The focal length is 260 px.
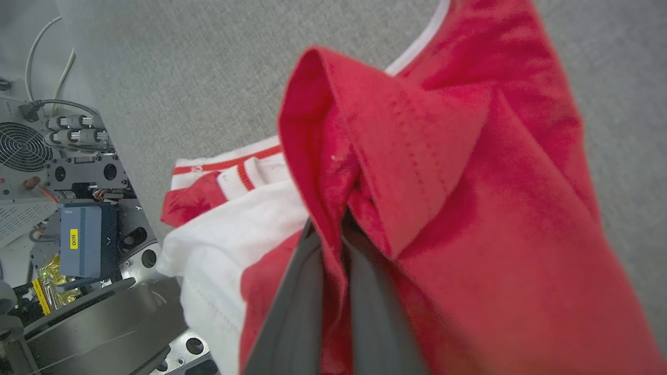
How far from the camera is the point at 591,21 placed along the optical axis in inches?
3.59

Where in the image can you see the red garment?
(406,171)
